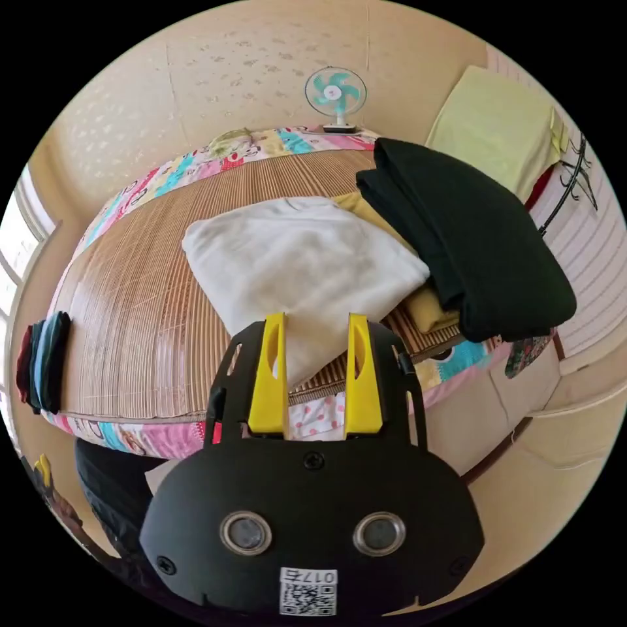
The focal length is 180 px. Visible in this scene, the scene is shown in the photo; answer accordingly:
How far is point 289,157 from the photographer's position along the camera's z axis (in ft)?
1.680

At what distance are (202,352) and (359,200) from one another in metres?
0.376

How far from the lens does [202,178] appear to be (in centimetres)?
49.2

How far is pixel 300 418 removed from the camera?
18.8 centimetres

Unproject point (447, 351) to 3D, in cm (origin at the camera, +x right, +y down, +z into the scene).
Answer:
(18.9, 4.3, 21.1)

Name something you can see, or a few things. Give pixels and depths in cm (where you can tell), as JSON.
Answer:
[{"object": "small fan", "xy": [336, 95]}, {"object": "folded black garment", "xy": [470, 248]}, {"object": "white long sleeve", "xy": [300, 261]}, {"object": "bed", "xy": [130, 339]}, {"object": "yellow garment", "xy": [428, 307], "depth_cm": 20.9}]

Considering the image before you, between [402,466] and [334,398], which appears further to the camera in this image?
[334,398]

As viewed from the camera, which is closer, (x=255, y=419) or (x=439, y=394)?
(x=255, y=419)

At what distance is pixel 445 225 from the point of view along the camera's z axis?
15.5 cm

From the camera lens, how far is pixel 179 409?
0.186 metres

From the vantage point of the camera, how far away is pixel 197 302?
0.836ft

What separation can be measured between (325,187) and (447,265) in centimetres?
37.4

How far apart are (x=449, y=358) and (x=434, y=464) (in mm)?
226

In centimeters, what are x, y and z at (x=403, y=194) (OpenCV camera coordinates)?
(12.9, -17.8, 20.2)

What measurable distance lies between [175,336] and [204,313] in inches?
2.34

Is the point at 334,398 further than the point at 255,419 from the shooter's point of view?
Yes

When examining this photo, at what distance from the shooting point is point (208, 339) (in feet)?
0.748

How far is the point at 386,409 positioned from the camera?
63 mm
